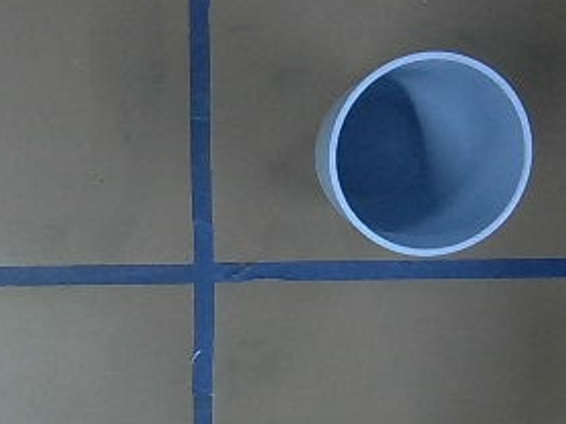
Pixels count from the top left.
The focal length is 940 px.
Q: Next: the point at <437, 340> or the point at <455, 85>, which is closer to the camera?
[1] the point at <437, 340>
[2] the point at <455, 85>
A: 2
Q: depth of the point at <57, 99>
[1] 701 mm
[2] 452 mm
A: 2
Q: The point at <397, 267> is how far from the point at <106, 182>?
[1] 100 mm
[2] 151 mm
A: 2
Q: How far does the point at <136, 55> lie from the point of view of this shot?
[1] 455 mm
[2] 839 mm
A: 1
Q: Quick one: depth of the point at <106, 182>?
[1] 232 mm
[2] 458 mm
A: 2
Q: Would you say the point at <397, 267> sits under 300 mm away from the camera?
[1] No
[2] Yes
A: 1
